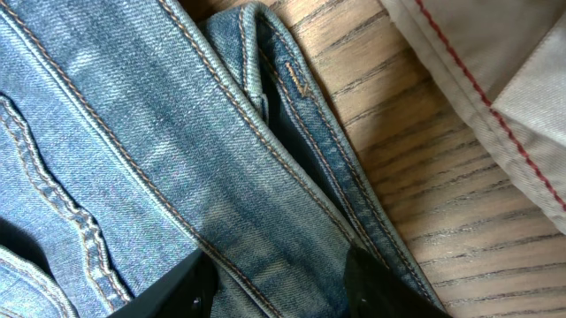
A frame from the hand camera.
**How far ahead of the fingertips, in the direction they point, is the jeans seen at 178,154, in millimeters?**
Roughly 7 mm ahead of the tips.

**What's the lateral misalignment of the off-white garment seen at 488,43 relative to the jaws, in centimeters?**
Should be 4.7 cm to the right.

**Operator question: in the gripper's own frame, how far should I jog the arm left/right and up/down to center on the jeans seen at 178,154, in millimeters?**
Move 31 mm to the left and 36 mm up.

